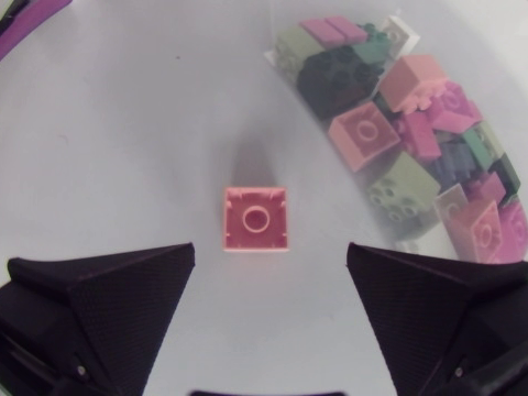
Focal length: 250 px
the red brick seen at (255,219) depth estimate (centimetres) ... 12
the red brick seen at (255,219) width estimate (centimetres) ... 3
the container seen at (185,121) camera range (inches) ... 6
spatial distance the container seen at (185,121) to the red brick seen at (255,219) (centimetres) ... 9
